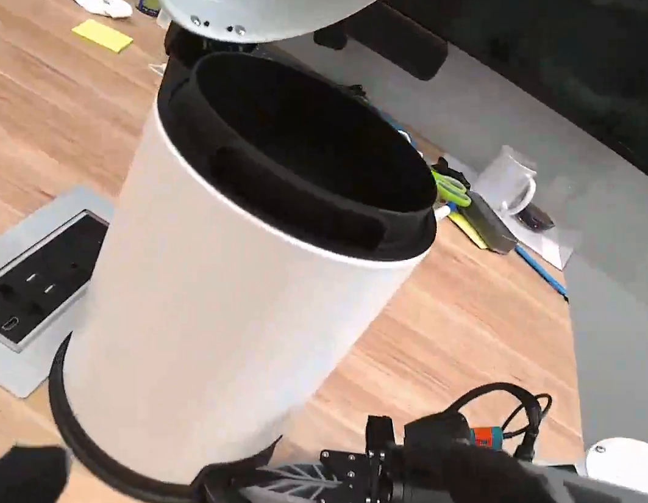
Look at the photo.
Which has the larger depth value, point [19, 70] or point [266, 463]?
Point [19, 70]
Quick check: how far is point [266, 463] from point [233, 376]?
Approximately 13.2 cm
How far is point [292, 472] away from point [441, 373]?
Approximately 30.1 cm
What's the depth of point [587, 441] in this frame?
Approximately 147.1 cm
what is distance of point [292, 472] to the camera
Approximately 39.7 cm
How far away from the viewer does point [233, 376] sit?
Approximately 31.4 cm
